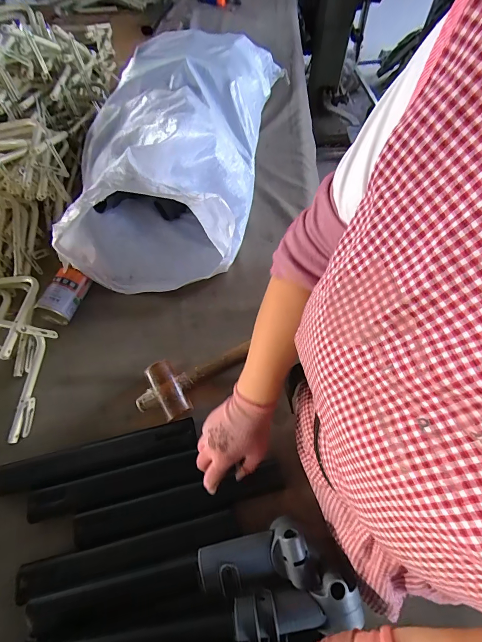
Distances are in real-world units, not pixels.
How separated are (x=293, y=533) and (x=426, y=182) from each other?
0.45 metres

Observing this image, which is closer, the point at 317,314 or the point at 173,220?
the point at 317,314

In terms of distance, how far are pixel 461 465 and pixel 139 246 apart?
0.71 meters

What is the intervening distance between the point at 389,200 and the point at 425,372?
0.342 feet

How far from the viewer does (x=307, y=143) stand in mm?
939

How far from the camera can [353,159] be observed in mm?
272

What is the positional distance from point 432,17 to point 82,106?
5.575 ft

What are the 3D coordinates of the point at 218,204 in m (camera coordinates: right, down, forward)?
(-0.043, -0.221, 0.613)

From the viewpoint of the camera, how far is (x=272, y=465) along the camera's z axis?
524mm

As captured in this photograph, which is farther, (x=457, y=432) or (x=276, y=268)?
(x=276, y=268)

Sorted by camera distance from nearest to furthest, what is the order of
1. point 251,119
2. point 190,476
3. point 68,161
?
1. point 190,476
2. point 251,119
3. point 68,161

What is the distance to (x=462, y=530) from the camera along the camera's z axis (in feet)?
0.51

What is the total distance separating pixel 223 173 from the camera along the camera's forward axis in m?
0.63

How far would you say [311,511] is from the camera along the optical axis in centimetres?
48.8

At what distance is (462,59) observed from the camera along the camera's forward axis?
165 millimetres

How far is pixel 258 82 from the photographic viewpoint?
2.681 feet

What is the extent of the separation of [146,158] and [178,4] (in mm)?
1426

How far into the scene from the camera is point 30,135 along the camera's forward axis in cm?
69.8

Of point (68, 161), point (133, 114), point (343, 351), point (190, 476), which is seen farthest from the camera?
point (68, 161)

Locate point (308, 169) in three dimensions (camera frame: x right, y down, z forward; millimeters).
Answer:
(183, -416, 884)

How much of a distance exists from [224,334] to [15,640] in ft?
1.75

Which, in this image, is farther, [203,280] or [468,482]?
[203,280]

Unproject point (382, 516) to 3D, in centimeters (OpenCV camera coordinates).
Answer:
(9.2, 12.8, 21.1)
